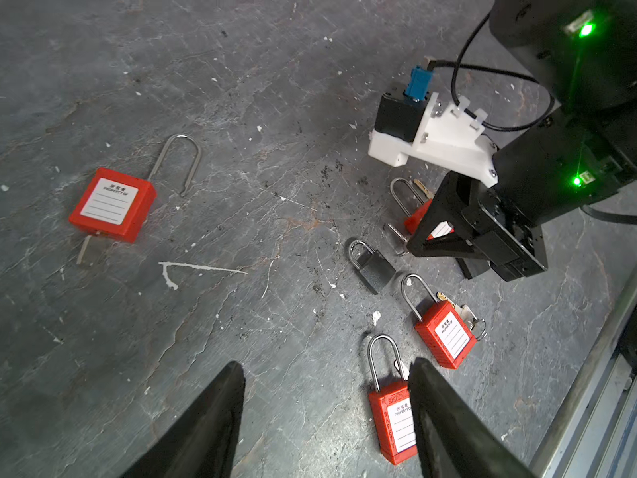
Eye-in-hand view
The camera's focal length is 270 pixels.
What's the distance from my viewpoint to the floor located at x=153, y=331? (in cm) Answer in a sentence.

Looking through the camera, the floor located at x=153, y=331 is about 21.1 cm away.

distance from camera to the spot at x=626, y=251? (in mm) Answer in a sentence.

The spot at x=626, y=251 sits 394 mm from the camera.

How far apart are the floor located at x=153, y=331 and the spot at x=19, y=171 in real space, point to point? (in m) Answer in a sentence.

distance from the floor located at x=153, y=331 to the spot at x=19, y=171 is roughly 0.158 m

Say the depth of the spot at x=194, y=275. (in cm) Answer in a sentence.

Looking through the camera, the spot at x=194, y=275 is about 22.8 cm away.

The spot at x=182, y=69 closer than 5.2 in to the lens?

No

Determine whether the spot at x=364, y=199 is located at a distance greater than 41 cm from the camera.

No

